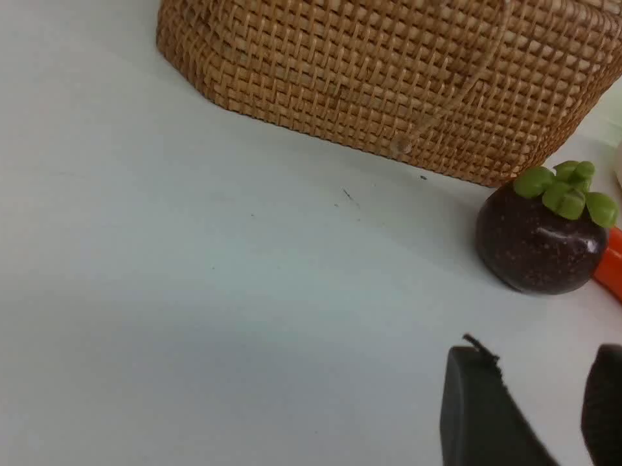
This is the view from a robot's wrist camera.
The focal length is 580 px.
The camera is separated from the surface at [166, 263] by 0.24 metres.
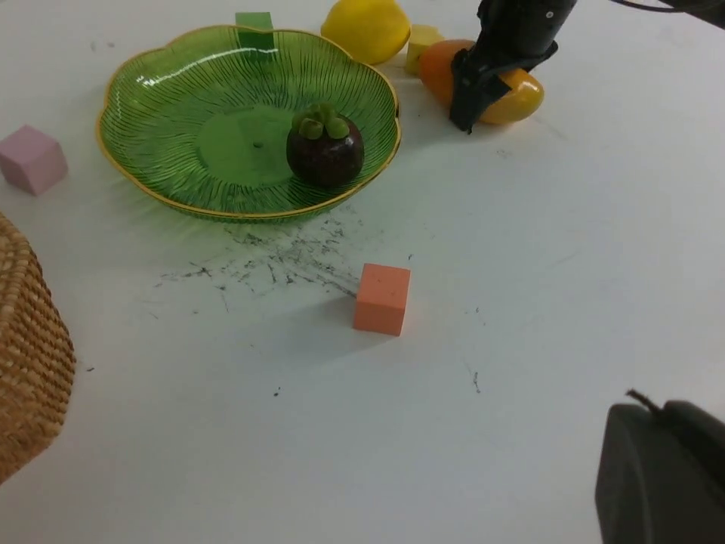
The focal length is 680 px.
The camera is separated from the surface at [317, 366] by 0.48 metres.
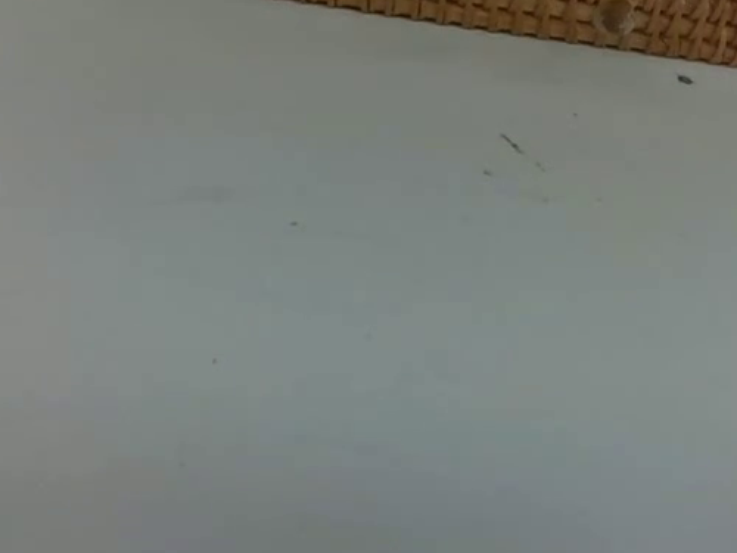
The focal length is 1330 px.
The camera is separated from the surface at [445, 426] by 0.25 metres.
